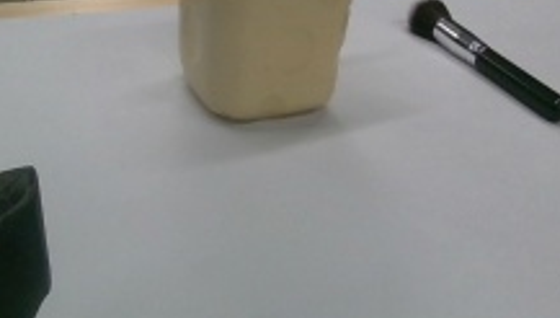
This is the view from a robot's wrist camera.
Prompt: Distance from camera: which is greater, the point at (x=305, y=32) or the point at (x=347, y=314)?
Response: point at (x=305, y=32)

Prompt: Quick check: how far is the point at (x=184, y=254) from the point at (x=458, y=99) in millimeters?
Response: 228

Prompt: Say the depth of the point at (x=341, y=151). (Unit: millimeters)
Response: 309

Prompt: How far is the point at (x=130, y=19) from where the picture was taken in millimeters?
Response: 427

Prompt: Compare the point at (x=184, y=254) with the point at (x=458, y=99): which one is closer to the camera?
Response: point at (x=184, y=254)

